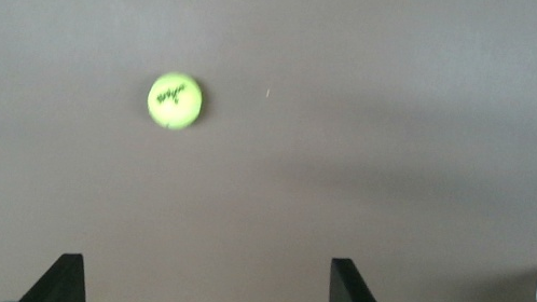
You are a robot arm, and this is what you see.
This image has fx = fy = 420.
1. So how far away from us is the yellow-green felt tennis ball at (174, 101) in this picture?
approximately 0.518 meters
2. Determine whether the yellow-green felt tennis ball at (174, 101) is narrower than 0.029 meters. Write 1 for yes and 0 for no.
0
